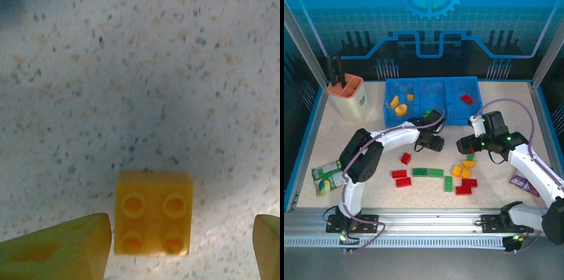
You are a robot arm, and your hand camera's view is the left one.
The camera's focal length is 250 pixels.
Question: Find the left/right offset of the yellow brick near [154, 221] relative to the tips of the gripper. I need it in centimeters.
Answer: 1.1 cm to the left

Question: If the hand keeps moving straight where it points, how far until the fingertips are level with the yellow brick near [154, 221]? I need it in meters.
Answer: 0.006 m

